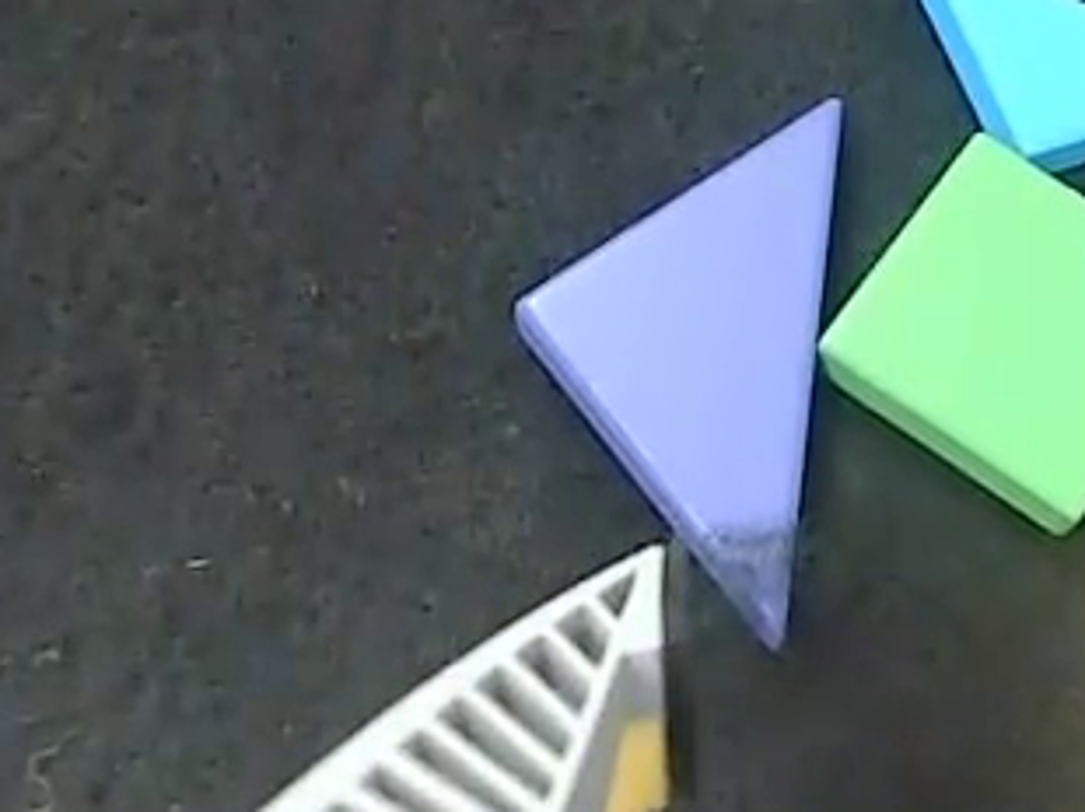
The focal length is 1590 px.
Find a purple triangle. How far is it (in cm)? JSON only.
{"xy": [701, 341], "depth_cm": 17.6}
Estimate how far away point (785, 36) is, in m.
0.20
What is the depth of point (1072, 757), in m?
0.17
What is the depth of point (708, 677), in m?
0.17
